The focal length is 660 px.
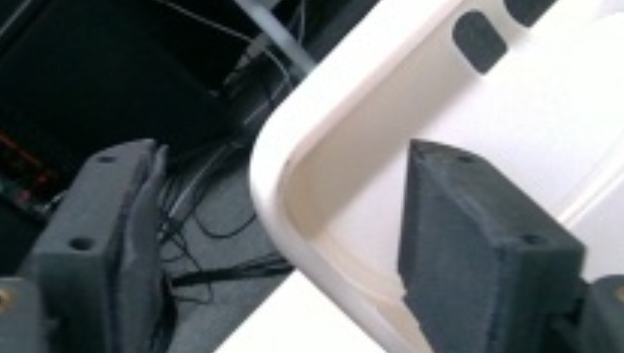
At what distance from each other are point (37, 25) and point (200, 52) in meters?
0.924

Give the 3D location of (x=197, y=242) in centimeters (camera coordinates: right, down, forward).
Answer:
(-28.7, 16.6, 160.5)

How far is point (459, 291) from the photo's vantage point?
0.084 meters

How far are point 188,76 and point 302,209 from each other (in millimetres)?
1504

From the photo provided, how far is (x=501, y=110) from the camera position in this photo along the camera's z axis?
0.117 m

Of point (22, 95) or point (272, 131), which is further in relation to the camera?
point (22, 95)

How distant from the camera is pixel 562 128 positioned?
0.400 ft

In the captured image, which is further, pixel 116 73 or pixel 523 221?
pixel 116 73

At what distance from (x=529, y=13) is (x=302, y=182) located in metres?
0.047

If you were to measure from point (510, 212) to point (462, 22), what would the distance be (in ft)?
0.135

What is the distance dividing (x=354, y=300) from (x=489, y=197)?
1.41 inches

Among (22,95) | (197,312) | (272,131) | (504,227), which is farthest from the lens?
(22,95)

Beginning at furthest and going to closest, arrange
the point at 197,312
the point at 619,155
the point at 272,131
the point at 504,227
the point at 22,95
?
the point at 22,95
the point at 197,312
the point at 619,155
the point at 272,131
the point at 504,227

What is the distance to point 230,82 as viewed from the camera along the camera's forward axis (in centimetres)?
190.1

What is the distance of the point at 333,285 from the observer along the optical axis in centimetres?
10.8

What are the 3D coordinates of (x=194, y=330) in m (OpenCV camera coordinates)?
(-0.262, 0.341, 1.420)

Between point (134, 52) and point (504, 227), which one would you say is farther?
point (134, 52)

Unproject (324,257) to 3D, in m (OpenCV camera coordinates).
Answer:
(0.002, 0.013, 0.105)

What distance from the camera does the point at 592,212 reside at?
130mm

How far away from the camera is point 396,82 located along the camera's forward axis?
0.108m

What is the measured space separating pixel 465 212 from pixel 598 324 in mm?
19

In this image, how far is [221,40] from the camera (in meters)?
1.768

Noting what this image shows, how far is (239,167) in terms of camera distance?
1.688 metres
